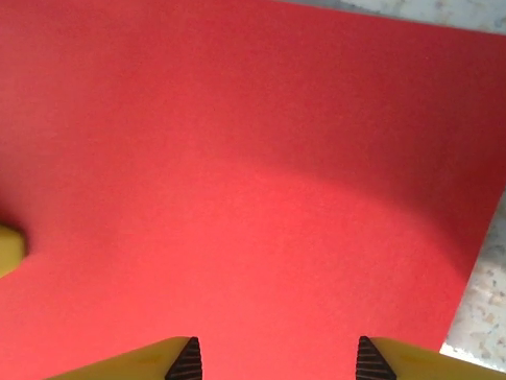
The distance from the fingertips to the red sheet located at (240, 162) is 0.06m.
